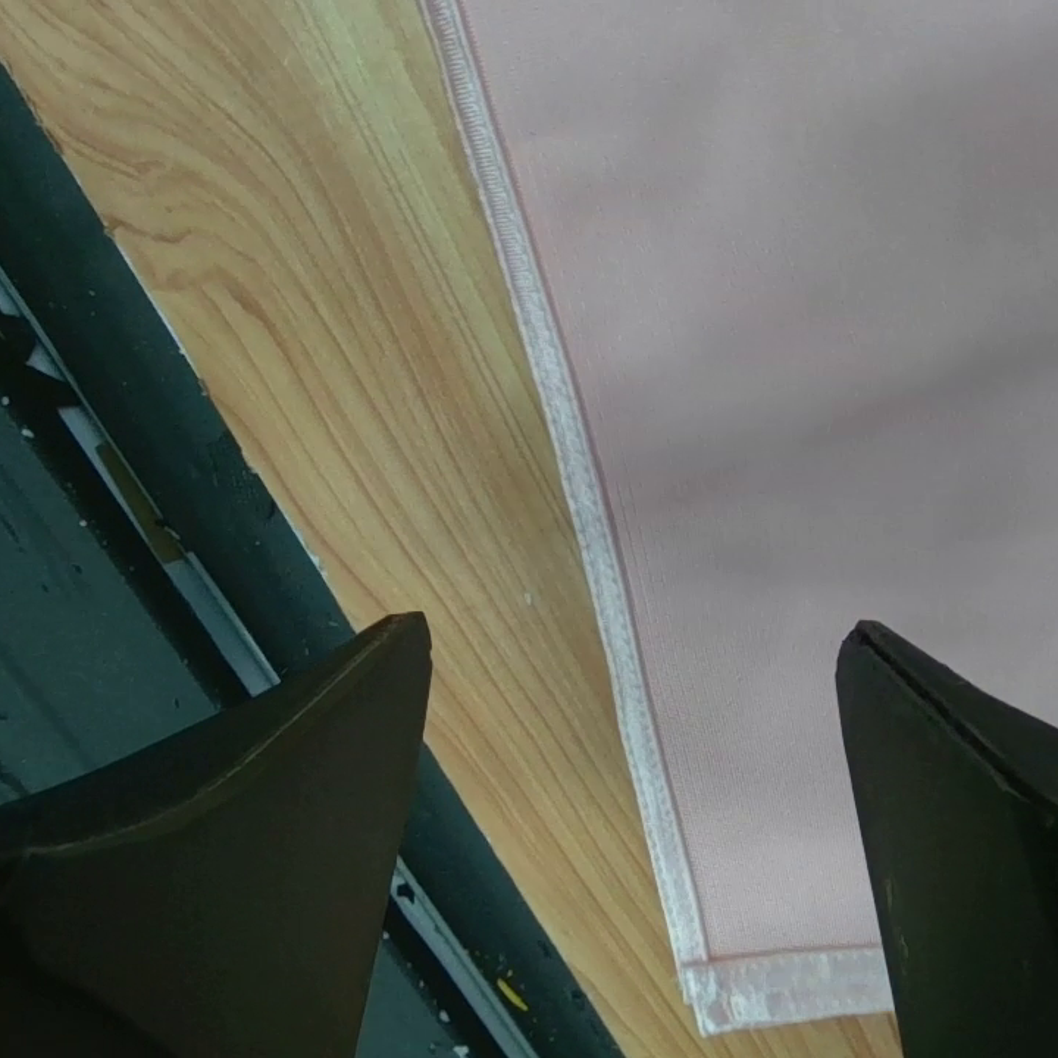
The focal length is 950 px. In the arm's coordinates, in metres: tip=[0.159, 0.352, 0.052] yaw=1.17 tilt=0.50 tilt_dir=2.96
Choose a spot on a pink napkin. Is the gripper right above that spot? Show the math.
Pink napkin: pixel (1051, 299)
Going straight down, the gripper lands at: (649, 552)
Gap right in the picture ≈ 0.064 m
Gap up in the picture ≈ 0.049 m
Picture right, in the arm's axes = (cos(yaw), sin(yaw)) = (cos(1.17), sin(1.17)) = (0.390, 0.921)
Picture up, in the arm's axes = (-sin(yaw), cos(yaw)) = (-0.921, 0.390)
Move = gap right × picture right + gap up × picture up = 0.064 × (0.390, 0.921) + 0.049 × (-0.921, 0.390) = (-0.020, 0.078) m
Goal = tip + move = (0.159, 0.352) + (-0.020, 0.078) = (0.139, 0.430) m
Distance to move = √((-0.020)² + 0.078²) = 0.081 m
Lined up (within 0.02 m)? 0.081 ≥ 0.02, so no
